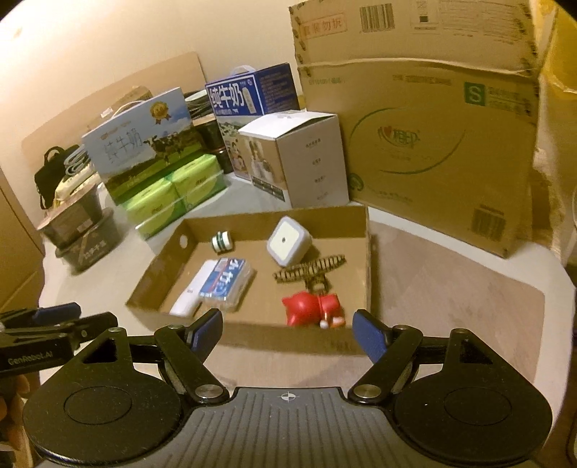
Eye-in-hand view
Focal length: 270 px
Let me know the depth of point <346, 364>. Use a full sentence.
Seen from the camera, point <346, 364> lies at a depth of 285 millimetres.

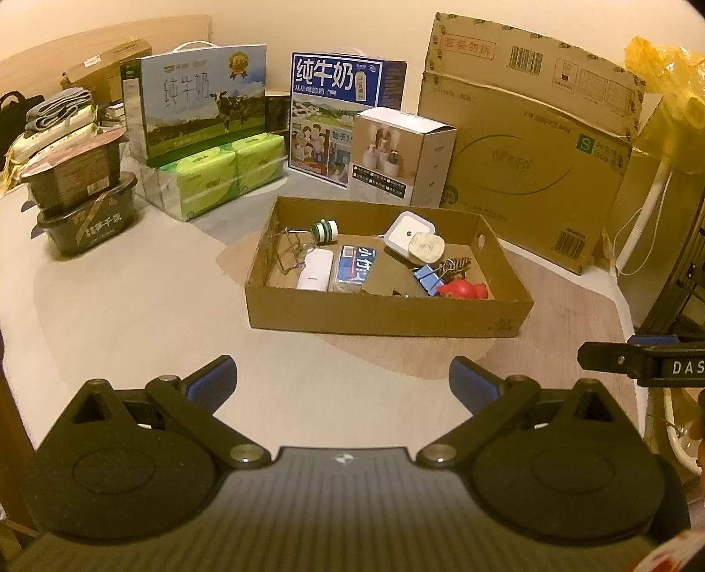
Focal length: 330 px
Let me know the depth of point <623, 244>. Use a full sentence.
Seen from the camera, point <623, 244> lies at a depth of 788 millimetres.

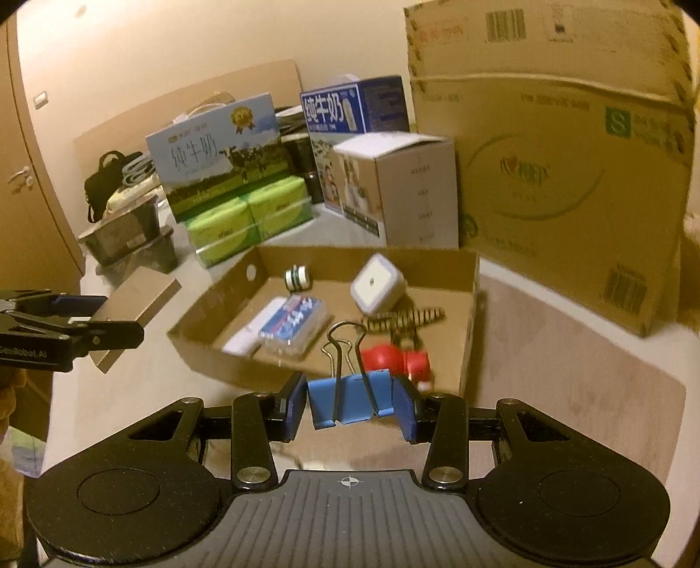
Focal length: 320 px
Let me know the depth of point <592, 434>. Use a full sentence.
Seen from the camera, point <592, 434> lies at a depth of 222 millimetres.

